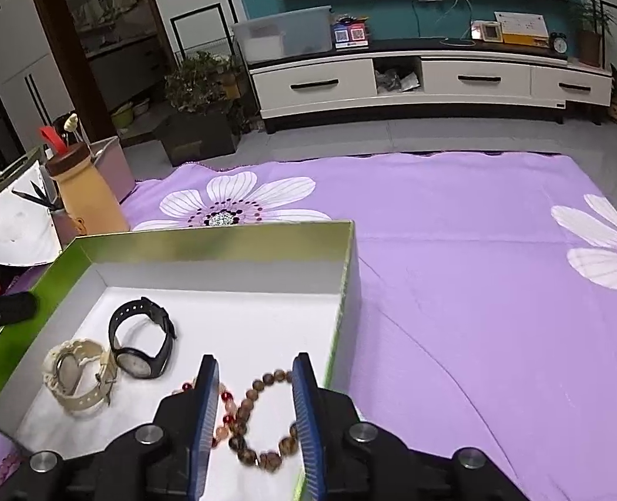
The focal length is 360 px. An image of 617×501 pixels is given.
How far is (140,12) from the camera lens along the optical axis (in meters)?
3.000

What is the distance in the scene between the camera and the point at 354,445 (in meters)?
0.073

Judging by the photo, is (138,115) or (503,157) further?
(138,115)

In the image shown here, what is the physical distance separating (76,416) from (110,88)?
3227mm

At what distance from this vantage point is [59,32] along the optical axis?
1.768 meters

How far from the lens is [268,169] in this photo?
1.662 ft

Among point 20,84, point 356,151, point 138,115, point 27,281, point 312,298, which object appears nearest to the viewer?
point 312,298

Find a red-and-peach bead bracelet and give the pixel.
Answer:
(232, 411)

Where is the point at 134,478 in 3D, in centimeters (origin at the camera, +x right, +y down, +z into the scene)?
(-3.3, 4.5, 5.5)

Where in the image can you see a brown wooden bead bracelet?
(267, 420)

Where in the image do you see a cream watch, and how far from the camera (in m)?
(79, 376), 0.254 m

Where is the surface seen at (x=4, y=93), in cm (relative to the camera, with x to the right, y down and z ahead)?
(-239.8, -136.7, 196.7)

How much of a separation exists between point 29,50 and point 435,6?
2.706 metres

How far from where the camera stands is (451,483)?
2.53 inches

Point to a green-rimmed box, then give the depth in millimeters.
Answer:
[217,238], 277 millimeters

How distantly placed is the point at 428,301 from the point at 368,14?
1.917m

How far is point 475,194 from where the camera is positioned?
0.380 metres

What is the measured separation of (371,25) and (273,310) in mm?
1937

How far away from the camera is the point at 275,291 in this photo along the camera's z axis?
30.3 centimetres

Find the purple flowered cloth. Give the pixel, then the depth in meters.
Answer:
(469,273), 0.291 meters

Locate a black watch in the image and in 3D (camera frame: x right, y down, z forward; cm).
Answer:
(141,338), at (-14.5, 7.7, 28.7)

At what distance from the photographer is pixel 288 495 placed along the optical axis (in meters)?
0.173

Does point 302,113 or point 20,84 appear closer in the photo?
point 302,113
